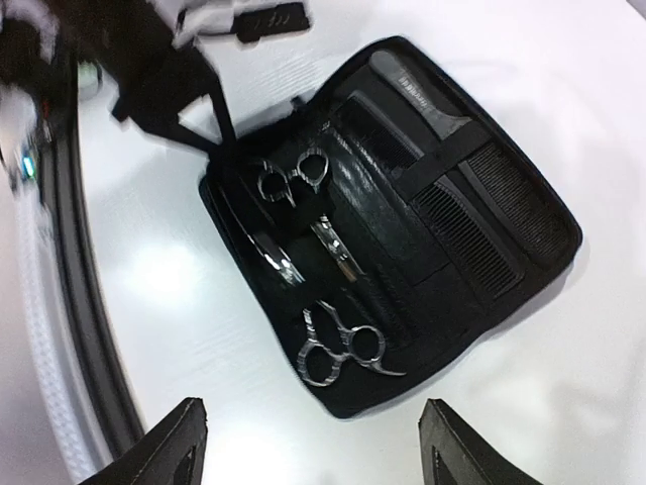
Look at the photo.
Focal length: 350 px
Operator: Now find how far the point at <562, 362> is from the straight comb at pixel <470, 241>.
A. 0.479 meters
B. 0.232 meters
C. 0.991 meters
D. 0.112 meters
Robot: D
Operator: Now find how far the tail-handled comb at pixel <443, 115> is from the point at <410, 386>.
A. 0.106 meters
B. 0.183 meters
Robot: B
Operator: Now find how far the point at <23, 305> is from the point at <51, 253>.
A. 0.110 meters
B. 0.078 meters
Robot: B
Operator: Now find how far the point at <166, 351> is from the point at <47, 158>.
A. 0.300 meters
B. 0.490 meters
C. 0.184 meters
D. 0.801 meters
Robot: A
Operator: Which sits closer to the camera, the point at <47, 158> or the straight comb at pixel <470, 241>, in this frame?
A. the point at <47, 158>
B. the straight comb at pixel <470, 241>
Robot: B
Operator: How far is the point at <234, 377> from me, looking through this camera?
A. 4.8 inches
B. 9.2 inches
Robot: B
